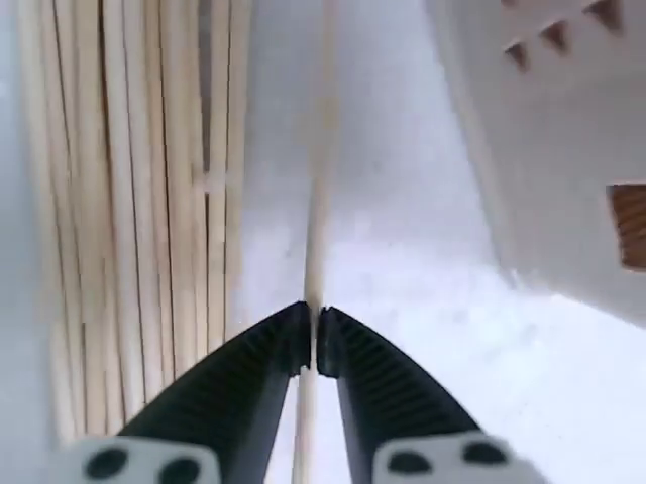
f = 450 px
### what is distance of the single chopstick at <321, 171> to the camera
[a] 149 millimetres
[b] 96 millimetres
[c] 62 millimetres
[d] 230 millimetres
a

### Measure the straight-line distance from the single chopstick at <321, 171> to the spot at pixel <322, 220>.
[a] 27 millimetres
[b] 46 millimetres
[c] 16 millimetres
c

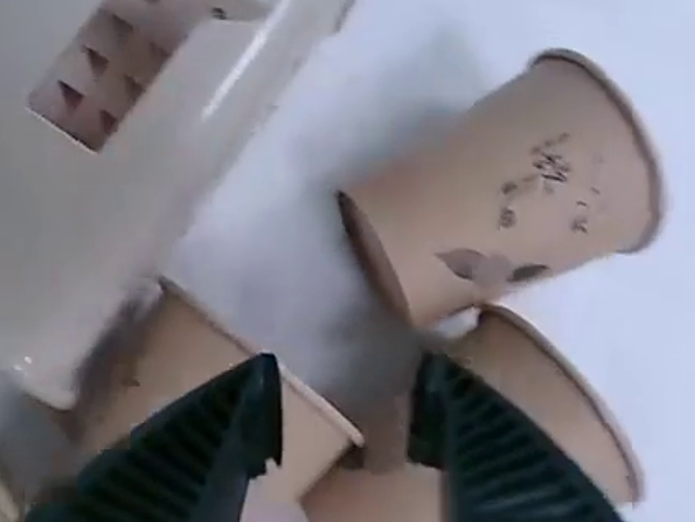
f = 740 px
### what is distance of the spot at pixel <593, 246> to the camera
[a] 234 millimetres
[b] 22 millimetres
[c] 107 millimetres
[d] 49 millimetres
a

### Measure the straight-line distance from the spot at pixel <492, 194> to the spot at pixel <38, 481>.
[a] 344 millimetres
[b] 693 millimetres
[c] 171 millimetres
c

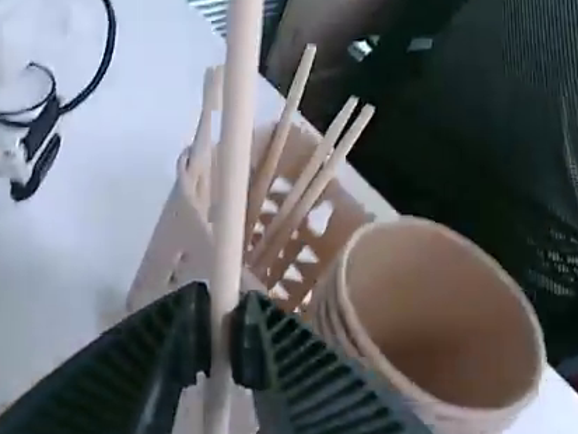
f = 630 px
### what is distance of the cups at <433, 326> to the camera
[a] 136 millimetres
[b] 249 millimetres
b

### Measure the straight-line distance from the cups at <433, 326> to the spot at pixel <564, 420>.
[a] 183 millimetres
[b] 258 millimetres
b

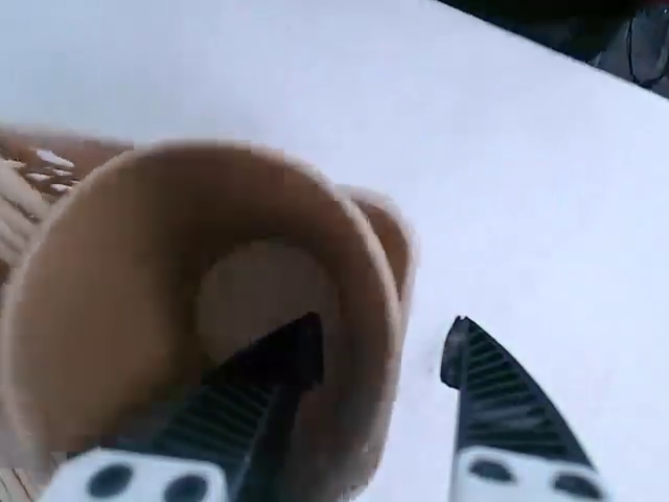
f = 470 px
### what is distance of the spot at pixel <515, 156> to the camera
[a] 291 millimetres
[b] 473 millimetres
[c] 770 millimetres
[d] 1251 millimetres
a

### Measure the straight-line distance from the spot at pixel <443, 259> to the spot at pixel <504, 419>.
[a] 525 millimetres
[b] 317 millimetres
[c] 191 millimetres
c

